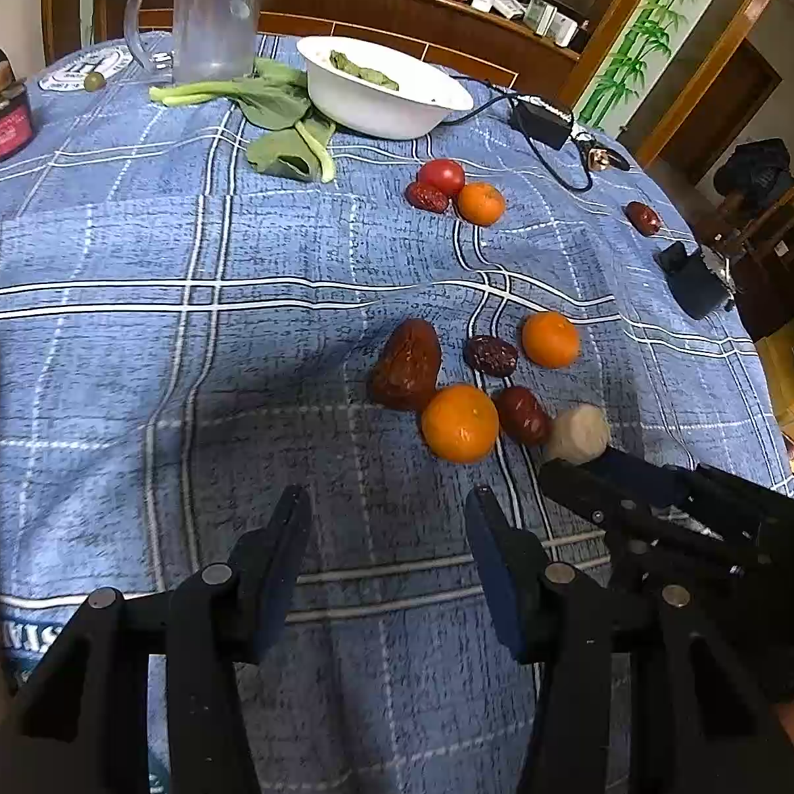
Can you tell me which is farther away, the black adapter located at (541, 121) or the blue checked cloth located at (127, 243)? The black adapter.
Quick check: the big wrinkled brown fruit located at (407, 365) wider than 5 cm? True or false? False.
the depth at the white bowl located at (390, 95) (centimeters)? 22.1 cm.
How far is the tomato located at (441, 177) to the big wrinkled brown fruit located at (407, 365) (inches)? 6.3 in.
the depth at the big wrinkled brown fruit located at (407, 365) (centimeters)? 16.6 cm.
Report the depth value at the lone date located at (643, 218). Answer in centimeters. 34.2 cm.
